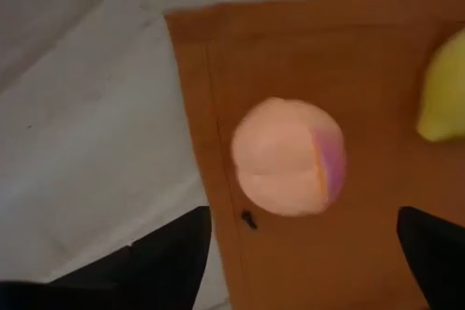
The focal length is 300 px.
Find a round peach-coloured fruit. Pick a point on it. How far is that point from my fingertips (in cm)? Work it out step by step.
Where the fingertips would meet: pixel (306, 224), depth ≈ 11.0 cm
Round peach-coloured fruit: pixel (288, 149), depth ≈ 11.7 cm
Forward = object depth - fingertip depth = 11.7 - 11.0 = 0.7 cm
Right of the fingertips ≈ -0.6 cm
Down from the fingertips ≈ -2.8 cm
Distance = √(forward² + right² + down²) = √(0.7² + (-0.6)² + (-2.8)²) = 2.9 cm
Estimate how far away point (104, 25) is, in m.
0.14
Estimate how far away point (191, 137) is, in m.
0.15
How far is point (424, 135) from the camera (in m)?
0.14
